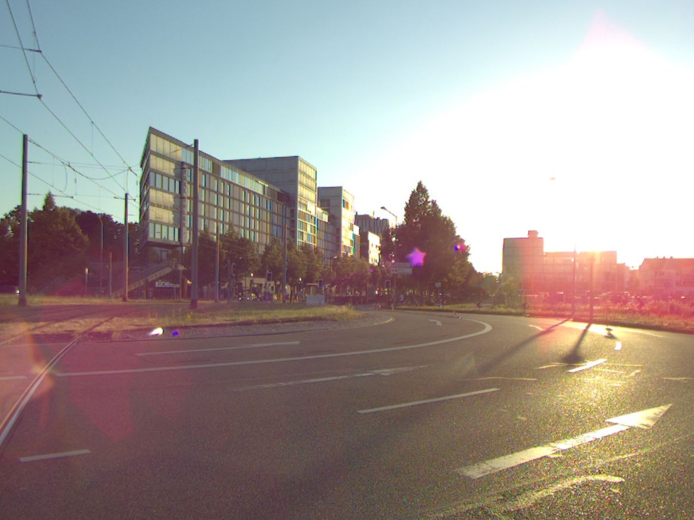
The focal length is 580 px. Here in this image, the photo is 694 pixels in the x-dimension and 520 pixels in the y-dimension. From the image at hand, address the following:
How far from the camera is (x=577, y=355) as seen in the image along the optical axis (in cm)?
1366

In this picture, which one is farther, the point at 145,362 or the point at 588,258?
the point at 588,258

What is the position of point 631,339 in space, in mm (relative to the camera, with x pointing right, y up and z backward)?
(9084, -2476, -19252)

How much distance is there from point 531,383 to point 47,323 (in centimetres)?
1334

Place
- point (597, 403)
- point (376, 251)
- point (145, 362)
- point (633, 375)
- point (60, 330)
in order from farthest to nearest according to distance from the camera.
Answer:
point (376, 251) > point (60, 330) > point (633, 375) > point (145, 362) > point (597, 403)

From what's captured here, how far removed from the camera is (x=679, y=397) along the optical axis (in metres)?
8.68

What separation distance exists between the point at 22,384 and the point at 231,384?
285cm

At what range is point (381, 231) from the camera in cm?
7610

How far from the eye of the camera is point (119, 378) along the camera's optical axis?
8430mm

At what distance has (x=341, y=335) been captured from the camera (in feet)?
54.7

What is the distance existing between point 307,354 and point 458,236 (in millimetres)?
64357

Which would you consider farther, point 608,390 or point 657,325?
point 657,325

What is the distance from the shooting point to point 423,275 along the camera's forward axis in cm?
7313

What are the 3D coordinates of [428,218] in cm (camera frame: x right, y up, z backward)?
(979, 481, -7190)

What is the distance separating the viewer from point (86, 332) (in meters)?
14.2

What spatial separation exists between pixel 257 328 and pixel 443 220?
57.9 meters

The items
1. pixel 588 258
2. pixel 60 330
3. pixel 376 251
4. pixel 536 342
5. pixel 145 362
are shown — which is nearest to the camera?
pixel 145 362

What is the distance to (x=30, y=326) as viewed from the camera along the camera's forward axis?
14.9 meters

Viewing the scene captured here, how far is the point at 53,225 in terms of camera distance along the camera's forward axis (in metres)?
67.6

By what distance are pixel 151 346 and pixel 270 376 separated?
4452mm

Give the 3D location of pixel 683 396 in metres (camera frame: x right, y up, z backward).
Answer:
(4.94, -1.94, -8.86)

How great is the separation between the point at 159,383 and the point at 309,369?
2699mm

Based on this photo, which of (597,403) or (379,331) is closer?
(597,403)
